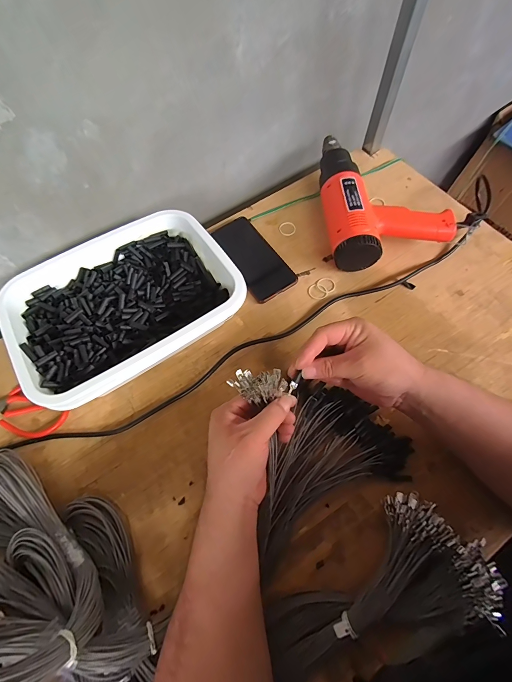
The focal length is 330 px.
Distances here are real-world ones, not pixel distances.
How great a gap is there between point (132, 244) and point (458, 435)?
0.498 meters

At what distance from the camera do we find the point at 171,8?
0.378 meters

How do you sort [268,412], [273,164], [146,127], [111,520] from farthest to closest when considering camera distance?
[273,164]
[146,127]
[111,520]
[268,412]

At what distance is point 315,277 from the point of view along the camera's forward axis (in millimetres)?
528

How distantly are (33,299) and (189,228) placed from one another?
0.243 m

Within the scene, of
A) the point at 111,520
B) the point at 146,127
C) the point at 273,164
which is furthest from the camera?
the point at 273,164

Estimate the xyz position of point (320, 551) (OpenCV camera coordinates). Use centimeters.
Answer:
(7.4, 24.1, 37.2)

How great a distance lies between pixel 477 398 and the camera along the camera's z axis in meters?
0.346

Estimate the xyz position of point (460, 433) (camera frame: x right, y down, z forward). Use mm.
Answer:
(222, 101, 354)

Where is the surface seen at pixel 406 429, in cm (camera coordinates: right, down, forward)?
(19.2, 11.4, 41.5)

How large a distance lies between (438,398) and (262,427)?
191mm

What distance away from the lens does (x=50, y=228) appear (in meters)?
0.485

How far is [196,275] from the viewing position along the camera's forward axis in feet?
1.599

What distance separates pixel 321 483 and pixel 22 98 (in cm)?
55.9

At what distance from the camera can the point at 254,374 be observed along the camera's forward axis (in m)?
0.465

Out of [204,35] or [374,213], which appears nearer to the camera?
[204,35]

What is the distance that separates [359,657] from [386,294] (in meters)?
0.447

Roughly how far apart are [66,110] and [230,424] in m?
0.425

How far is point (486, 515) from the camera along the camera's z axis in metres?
0.376

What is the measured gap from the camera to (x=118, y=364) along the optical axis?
40.3cm

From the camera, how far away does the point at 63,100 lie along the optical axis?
1.270ft

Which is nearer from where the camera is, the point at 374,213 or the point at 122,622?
the point at 122,622

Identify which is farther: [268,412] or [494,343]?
[494,343]
